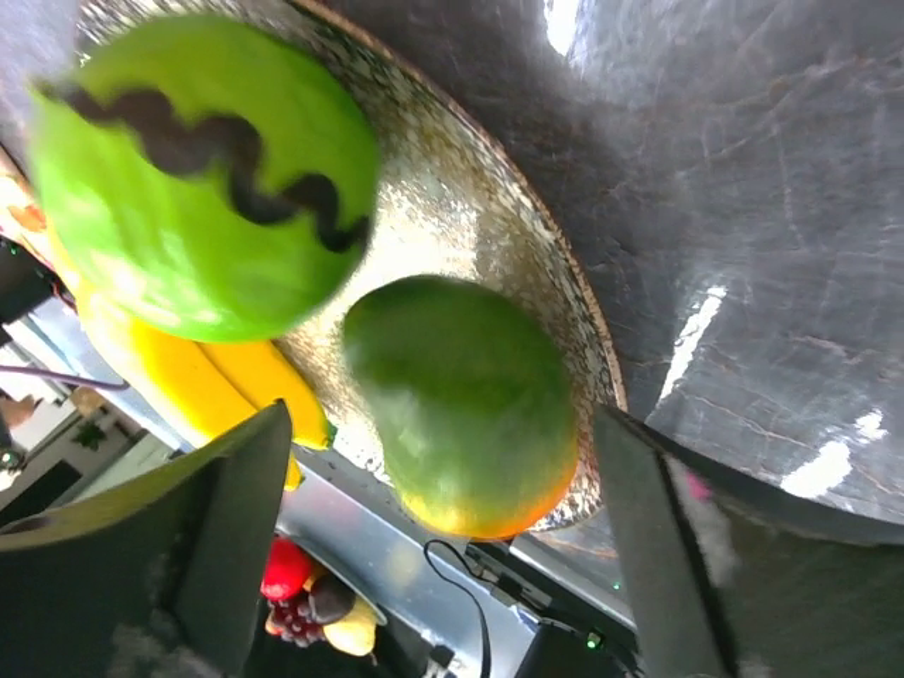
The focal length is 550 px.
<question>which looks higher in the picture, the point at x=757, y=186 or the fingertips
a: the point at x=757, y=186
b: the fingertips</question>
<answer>a</answer>
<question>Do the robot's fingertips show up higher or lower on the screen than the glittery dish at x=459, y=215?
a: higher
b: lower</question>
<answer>b</answer>
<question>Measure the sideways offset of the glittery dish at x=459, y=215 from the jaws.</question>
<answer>Right: 0.5 cm.</answer>
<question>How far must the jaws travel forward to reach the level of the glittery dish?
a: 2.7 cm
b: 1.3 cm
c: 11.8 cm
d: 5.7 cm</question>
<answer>d</answer>
